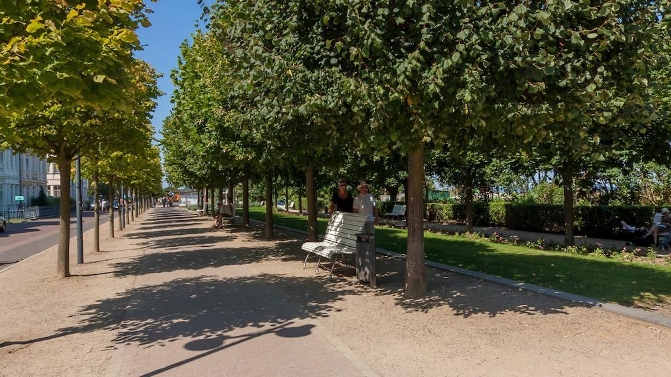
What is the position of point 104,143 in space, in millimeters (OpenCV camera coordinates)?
(-5007, -987, 9891)

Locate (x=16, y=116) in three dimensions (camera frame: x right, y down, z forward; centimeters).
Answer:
(-515, -117, 736)

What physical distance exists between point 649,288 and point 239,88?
6.70 m

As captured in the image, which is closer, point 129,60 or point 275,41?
point 129,60

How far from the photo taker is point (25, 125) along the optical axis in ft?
26.8

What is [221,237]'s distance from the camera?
17094 millimetres

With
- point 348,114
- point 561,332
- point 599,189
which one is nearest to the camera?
point 561,332

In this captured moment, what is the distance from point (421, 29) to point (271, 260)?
6.97 metres

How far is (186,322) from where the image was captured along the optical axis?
5.62 metres

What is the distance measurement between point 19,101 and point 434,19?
13.8 ft

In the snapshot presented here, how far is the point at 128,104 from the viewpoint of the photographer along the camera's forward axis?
5074 millimetres

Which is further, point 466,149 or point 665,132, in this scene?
point 665,132

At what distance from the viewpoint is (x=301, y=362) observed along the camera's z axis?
421 cm

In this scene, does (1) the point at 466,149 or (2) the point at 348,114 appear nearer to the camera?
(2) the point at 348,114

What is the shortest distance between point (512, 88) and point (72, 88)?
4429 mm

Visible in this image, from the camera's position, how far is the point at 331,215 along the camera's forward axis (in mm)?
9844

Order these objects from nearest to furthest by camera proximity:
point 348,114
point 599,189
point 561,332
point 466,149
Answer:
1. point 561,332
2. point 348,114
3. point 466,149
4. point 599,189

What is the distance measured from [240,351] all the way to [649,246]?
40.7 feet

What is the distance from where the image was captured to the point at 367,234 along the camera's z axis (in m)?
7.35

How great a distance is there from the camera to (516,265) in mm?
9133

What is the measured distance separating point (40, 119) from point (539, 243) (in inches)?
481

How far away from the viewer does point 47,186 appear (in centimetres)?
7506

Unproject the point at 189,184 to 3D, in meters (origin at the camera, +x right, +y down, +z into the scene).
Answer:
(-12.66, -0.31, 39.62)
